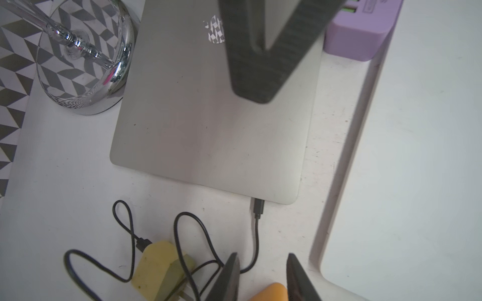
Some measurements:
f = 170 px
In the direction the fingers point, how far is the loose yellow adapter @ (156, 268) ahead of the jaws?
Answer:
Approx. 29 millimetres
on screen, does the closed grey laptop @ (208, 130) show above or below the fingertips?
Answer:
Above
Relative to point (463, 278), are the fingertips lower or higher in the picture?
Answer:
Higher
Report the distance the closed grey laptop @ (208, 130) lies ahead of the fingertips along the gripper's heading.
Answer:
Approx. 98 millimetres
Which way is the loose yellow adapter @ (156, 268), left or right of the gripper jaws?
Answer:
Left
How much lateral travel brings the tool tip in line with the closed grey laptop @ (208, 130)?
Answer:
Left by 41 millimetres
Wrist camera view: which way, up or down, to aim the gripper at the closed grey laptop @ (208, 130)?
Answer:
Up
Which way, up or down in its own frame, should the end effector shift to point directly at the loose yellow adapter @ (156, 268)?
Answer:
Down
